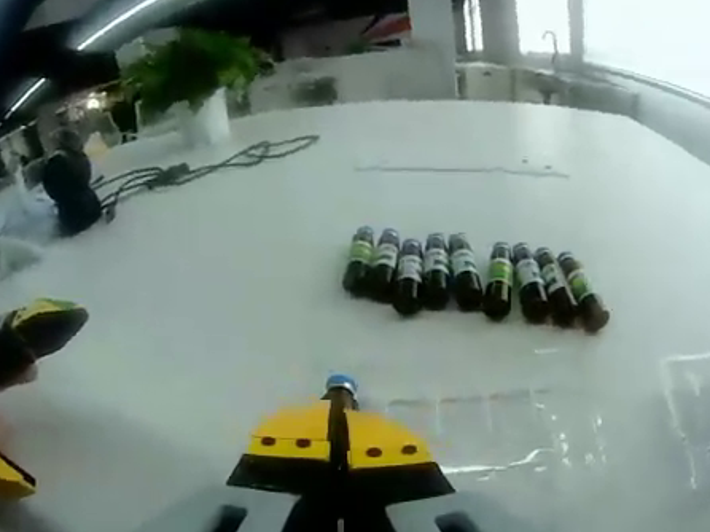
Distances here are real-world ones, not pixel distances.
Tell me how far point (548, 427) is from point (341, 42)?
5050mm

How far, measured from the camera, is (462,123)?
623 mm

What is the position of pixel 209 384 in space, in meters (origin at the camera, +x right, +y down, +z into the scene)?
(-0.086, 0.072, 0.180)

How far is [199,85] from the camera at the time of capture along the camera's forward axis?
63.4 cm

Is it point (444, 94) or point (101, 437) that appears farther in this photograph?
point (444, 94)

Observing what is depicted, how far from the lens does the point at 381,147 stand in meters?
0.524

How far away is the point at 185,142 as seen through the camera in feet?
2.534

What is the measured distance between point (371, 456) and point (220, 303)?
0.195 metres

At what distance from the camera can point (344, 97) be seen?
305.7 centimetres

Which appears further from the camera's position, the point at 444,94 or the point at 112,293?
the point at 444,94

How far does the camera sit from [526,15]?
221.5 cm

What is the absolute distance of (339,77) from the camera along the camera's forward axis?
299.2 centimetres

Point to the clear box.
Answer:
[499, 429]

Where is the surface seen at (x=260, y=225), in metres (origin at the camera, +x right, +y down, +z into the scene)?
(-0.099, -0.042, 0.343)

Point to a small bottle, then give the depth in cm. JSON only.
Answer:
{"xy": [339, 389], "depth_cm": 15.0}

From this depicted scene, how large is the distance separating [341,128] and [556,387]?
0.644 meters

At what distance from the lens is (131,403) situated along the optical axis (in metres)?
0.165

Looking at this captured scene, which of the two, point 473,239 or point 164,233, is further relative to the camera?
point 164,233

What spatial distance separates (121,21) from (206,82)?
16.088 feet
